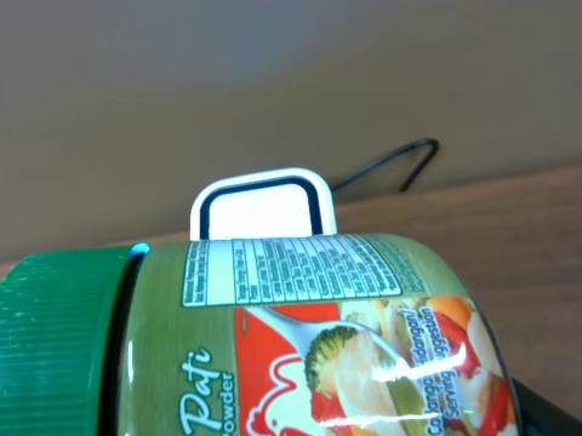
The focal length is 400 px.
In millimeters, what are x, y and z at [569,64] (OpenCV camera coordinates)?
(185, -102, 280)

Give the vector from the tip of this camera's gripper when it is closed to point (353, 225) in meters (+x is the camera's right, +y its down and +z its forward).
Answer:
(0.060, -0.027, 0.233)

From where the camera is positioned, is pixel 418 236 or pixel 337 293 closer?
pixel 337 293

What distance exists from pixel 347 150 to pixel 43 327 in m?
0.281

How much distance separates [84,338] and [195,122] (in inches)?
9.89

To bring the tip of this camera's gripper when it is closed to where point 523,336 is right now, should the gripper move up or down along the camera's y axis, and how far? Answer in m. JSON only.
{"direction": "down", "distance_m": 0.037}

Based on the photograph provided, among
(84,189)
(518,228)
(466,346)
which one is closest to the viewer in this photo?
(466,346)

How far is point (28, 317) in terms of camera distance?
6.2 cm

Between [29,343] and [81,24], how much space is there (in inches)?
9.58

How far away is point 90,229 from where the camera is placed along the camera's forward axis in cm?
36.3

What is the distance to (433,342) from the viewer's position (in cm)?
6.5

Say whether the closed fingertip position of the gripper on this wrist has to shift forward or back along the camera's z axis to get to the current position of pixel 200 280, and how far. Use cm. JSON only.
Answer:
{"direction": "back", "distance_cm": 2.3}

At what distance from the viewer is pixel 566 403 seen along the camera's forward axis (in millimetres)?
219

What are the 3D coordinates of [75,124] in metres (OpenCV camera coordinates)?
(-0.164, -0.072, 0.284)

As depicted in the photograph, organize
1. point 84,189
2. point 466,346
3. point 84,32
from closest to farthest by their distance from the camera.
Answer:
point 466,346 → point 84,32 → point 84,189

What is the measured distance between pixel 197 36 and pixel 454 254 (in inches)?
9.10

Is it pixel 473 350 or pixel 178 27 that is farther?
pixel 178 27

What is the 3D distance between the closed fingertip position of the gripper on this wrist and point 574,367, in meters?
0.220

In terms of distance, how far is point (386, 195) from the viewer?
34.4cm

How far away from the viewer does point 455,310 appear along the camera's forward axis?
0.231 feet

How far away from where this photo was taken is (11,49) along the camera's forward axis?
24.1 cm

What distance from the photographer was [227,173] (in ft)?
1.073

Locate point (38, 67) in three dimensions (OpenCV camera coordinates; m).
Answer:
(-0.172, -0.103, 0.251)

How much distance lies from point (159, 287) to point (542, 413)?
65 millimetres

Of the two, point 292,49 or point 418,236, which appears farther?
point 418,236

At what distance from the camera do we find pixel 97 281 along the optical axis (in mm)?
69
